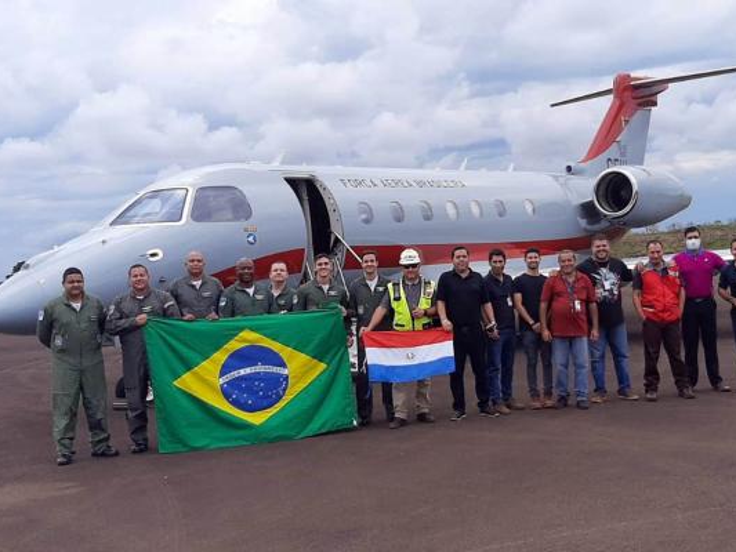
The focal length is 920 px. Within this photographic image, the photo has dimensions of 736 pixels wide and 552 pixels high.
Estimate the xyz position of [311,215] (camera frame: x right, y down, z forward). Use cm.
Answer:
(-100, -107, 1632)

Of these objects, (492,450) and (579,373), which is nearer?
(492,450)

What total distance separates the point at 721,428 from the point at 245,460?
4591mm

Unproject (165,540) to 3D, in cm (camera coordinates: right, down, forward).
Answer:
(-136, 178, 620)

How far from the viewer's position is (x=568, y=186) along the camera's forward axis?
834 inches

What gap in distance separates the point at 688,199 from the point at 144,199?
41.8ft

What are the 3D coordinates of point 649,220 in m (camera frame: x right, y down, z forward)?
(6.11, -1.21, 19.82)

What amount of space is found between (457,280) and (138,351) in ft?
11.5

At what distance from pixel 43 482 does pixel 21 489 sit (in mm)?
248

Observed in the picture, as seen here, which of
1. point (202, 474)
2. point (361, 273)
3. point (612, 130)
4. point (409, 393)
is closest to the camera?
point (202, 474)

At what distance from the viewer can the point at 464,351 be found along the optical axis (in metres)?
10.3

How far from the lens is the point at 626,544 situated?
545 centimetres

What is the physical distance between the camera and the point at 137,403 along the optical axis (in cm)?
935

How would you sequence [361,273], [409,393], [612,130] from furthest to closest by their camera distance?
[612,130]
[361,273]
[409,393]

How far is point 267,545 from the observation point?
19.4 feet

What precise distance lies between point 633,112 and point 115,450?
1799 centimetres

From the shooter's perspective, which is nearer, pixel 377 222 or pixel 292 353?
pixel 292 353

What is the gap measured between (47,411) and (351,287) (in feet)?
16.5

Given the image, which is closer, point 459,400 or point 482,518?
point 482,518

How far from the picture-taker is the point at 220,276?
1330cm

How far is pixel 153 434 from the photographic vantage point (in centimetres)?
1048

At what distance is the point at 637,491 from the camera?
261 inches

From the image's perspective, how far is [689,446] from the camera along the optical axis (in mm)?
8092
